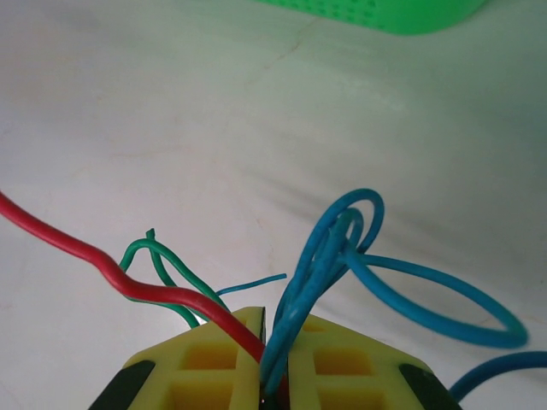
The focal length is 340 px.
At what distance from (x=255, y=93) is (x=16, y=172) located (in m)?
0.206

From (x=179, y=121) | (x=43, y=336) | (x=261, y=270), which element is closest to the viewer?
(x=261, y=270)

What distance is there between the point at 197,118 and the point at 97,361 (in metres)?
0.171

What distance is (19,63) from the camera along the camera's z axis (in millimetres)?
267

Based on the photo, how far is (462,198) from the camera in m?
0.149

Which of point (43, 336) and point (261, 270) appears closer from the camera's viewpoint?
point (261, 270)

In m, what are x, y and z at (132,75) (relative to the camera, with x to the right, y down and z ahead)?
(-0.094, -0.087, 0.223)

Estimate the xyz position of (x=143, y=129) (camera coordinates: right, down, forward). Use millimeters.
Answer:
(-83, -49, 217)

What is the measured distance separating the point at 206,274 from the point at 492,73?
0.570ft

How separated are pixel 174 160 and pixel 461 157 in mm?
156

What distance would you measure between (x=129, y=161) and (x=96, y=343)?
0.123 m

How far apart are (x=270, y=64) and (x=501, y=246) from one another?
14.5 cm

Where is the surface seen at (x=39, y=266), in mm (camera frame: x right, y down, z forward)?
(-170, 45, 244)

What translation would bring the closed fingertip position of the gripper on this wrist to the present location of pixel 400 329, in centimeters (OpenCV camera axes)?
(5.8, 2.4, 6.1)

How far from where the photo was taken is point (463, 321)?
146mm

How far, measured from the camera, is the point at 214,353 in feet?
0.233

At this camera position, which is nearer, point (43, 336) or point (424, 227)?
point (424, 227)

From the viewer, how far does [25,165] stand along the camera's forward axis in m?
0.257

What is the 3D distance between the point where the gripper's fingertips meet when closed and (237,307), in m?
0.096

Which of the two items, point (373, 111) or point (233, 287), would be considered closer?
point (373, 111)

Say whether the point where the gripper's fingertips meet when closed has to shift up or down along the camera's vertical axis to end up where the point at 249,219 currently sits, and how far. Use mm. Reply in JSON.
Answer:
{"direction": "up", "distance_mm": 25}

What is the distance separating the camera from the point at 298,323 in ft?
0.206

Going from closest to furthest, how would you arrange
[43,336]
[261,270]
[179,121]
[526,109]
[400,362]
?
1. [400,362]
2. [526,109]
3. [261,270]
4. [179,121]
5. [43,336]

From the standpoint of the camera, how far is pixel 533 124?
0.462 feet

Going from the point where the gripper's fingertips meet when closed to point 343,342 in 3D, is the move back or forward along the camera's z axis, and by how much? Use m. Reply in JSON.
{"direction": "back", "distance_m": 0.022}

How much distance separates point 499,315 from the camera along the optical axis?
0.138m

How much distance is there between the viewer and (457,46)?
0.502 feet
